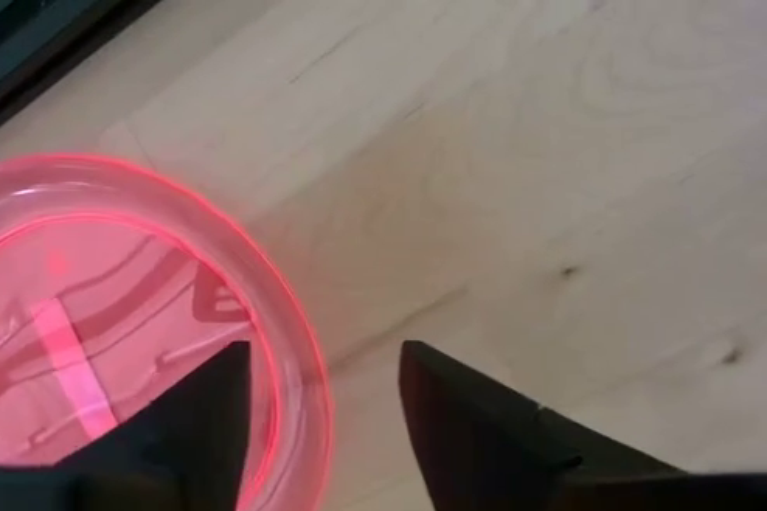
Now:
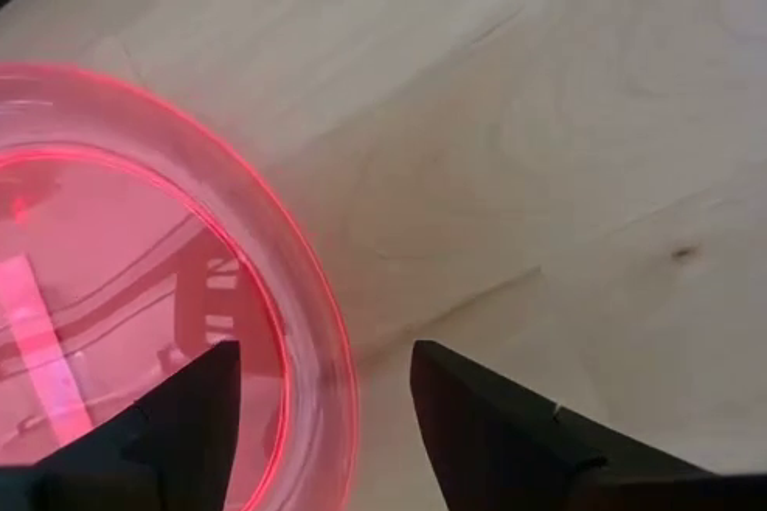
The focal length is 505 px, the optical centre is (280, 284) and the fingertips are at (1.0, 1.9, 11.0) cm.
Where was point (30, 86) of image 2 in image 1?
[57, 170]
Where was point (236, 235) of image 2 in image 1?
[226, 272]
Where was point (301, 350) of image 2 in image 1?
[284, 359]
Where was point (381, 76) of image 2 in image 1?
[336, 147]
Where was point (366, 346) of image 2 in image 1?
[334, 354]
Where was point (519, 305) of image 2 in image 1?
[450, 317]
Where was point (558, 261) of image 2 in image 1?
[477, 282]
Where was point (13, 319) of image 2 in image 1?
[46, 340]
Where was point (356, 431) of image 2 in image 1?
[332, 421]
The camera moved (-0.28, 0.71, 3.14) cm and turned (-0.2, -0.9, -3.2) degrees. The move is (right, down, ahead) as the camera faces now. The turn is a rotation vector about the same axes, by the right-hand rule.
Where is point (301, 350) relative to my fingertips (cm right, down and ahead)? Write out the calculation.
Match in image 1: (284, 359)
Lens distortion: small
With the camera's turn undone = (284, 359) rotated by (0.2, 0.9, 3.2) degrees = (288, 358)
Parallax in x = 288 - 301 = -13 px
Pixels from centre = 288 - 280 = 8 px
Depth = (focal length × move right - pixels from centre × move ahead) / parallax = (505 × (-0.28) - 8 × 3.14) / (-13) = (-141.4 - 25.12) / (-13) = -166.52 / (-13) = 12.8 cm
Right of the camera = (x - centre x) × depth / focal length = (301 - 280) × 12.8 / 505 = 0.5 cm
Down from the camera = (y - centre y) × depth / focal length = (350 - 284) × 12.8 / 505 = 1.7 cm
From the fingertips = (right, down, depth) - fingertips = (0.5, 1.7, 12.8) - (1.0, 1.9, 11.0) = (-0.5, -0.2, 1.8) cm
Would closing now pinch that exact spot? no
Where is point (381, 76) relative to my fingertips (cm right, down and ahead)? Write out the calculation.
Match in image 1: (336, 147)
Lens distortion: small
With the camera's turn undone = (336, 147) rotated by (0.2, 0.9, 3.2) degrees = (352, 148)
Parallax in y = 148 - 76 = 72 px
Pixels from centre = 148 - 284 = -136 px
Depth = (focal length × move down - pixels from centre × move ahead) / parallax = (505 × 0.71 - (-136) × 3.14) / 72 = (358.55 - (-427.04)) / 72 = 785.59 / 72 = 10.9 cm
Right of the camera = (x - centre x) × depth / focal length = (381 - 280) × 10.9 / 505 = 2.2 cm
Down from the camera = (y - centre y) × depth / focal length = (76 - 284) × 10.9 / 505 = -4.5 cm
From the fingertips = (right, down, depth) - fingertips = (2.2, -4.5, 10.9) - (1.0, 1.9, 11.0) = (1.2, -6.4, -0.1) cm
Would closing now pinch that exact spot? no
